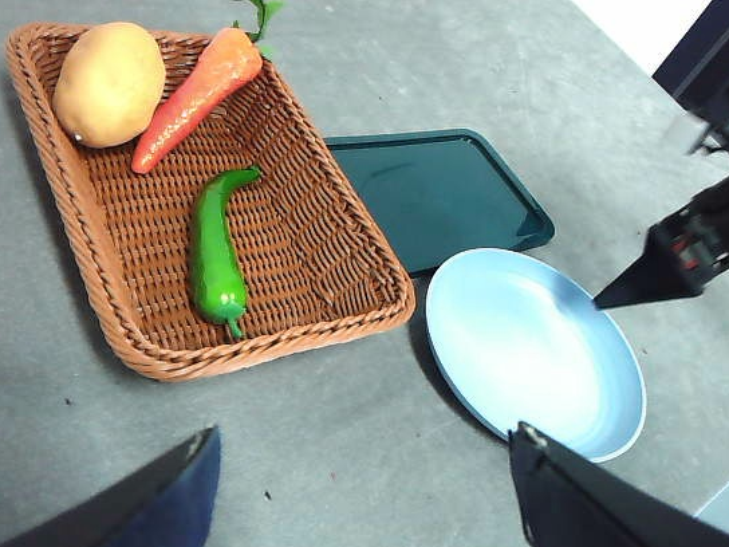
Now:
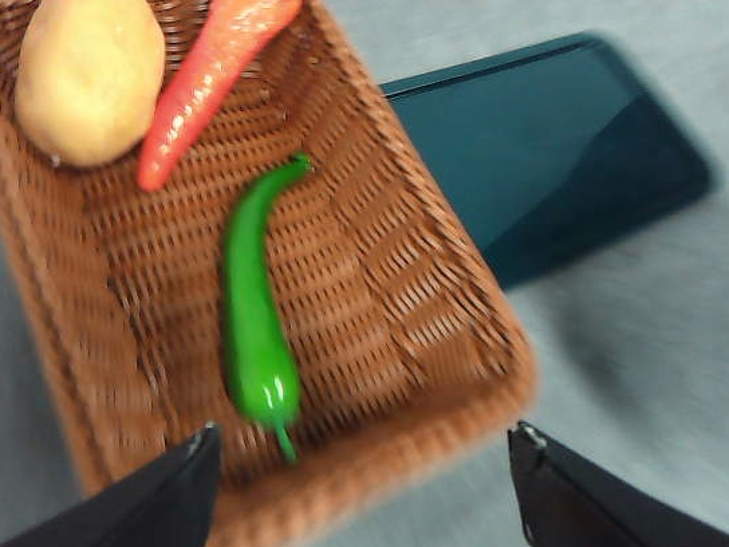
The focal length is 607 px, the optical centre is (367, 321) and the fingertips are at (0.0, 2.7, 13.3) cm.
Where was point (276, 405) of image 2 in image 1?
[230, 305]
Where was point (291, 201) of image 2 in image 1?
[243, 197]
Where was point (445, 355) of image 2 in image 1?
[351, 296]
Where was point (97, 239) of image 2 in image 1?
[98, 198]
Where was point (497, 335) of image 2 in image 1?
[389, 276]
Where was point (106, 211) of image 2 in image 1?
[106, 181]
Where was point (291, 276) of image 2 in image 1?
[241, 242]
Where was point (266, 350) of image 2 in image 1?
[225, 269]
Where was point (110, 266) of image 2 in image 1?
[107, 216]
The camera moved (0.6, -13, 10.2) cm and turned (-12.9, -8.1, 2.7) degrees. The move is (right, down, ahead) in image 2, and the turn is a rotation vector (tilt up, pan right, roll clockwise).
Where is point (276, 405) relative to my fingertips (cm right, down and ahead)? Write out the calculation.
Match in image 1: (230, 305)
Lens distortion: small
With the camera's turn undone = (230, 305) rotated by (12.9, 8.1, -2.7) degrees = (312, 171)
Shift in y = 171 - 405 = -234 px
Pixels from centre = 171 - 321 = -150 px
Depth = (focal length * move down - pixels from centre * move ahead) / shift = (607 * (-13) - (-150) * 10.2) / (-234) = (-7891 - (-1530)) / (-234) = -6361 / (-234) = 27.2 cm
Right of the camera = (x - centre x) * depth / focal length = (276 - 367) * 27.2 / 607 = -4.1 cm
Down from the camera = (y - centre y) * depth / focal length = (405 - 321) * 27.2 / 607 = 3.8 cm
Offset = (right, down, depth) - fingertips = (-4.1, 3.8, 27.2) - (0.0, 2.7, 13.3) = (-4.1, 1.1, 13.9) cm
If I closed now, would that point be between the fingertips? no
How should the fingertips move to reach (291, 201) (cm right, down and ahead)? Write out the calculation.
Match in image 1: (243, 197)
Lens distortion: small
With the camera's turn undone = (243, 197) rotated by (12.9, 8.1, -2.7) degrees = (316, 54)
Shift in y = 54 - 201 = -147 px
Pixels from centre = 54 - 321 = -267 px
Depth = (focal length * move down - pixels from centre * move ahead) / shift = (607 * (-13) - (-267) * 10.2) / (-147) = (-7891 - (-2723.4)) / (-147) = -5167.6 / (-147) = 35.2 cm
Right of the camera = (x - centre x) * depth / focal length = (291 - 367) * 35.2 / 607 = -4.4 cm
Down from the camera = (y - centre y) * depth / focal length = (201 - 321) * 35.2 / 607 = -7.0 cm
Offset = (right, down, depth) - fingertips = (-4.4, -7.0, 35.2) - (0.0, 2.7, 13.3) = (-4.4, -9.7, 21.9) cm
If I closed now, would that point be between the fingertips? no
